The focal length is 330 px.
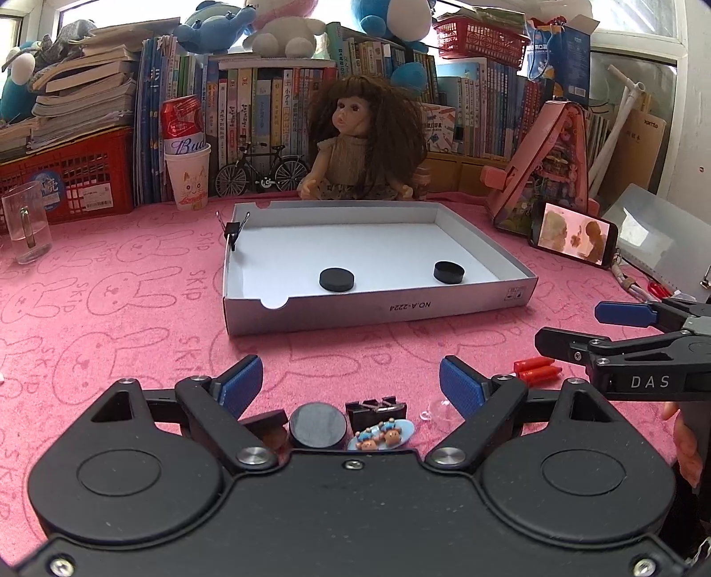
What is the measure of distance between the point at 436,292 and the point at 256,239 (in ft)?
0.756

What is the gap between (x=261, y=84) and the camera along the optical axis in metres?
0.500

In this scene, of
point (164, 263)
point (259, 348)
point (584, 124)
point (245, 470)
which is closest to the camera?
point (245, 470)

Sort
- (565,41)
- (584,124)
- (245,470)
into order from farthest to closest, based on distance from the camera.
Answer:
(565,41) > (584,124) > (245,470)

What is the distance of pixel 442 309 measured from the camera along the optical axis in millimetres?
287

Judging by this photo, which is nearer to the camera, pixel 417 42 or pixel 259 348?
pixel 259 348

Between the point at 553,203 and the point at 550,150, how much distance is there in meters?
0.091

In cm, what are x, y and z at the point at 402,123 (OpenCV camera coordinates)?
(7.4, -23.5, 45.5)

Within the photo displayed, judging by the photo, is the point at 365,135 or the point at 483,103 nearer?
the point at 365,135

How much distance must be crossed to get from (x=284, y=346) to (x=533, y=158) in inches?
18.10

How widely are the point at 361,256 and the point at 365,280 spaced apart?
0.053 metres

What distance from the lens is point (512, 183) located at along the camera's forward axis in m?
0.490

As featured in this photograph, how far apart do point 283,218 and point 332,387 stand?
0.283 metres

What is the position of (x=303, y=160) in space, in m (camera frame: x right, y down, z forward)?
(-0.091, -0.218, 0.570)

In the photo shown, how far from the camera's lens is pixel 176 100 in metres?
0.379

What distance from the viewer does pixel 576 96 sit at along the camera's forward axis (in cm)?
60.3

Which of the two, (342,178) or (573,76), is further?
(573,76)

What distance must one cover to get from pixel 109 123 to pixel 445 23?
2.292ft

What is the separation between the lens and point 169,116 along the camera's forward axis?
0.388 meters

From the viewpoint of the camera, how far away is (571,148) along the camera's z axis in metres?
0.420

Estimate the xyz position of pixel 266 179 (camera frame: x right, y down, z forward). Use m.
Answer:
(-0.155, -0.178, 0.557)

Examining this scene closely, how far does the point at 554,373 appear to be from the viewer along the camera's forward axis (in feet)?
0.750

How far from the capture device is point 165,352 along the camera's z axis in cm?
21.8
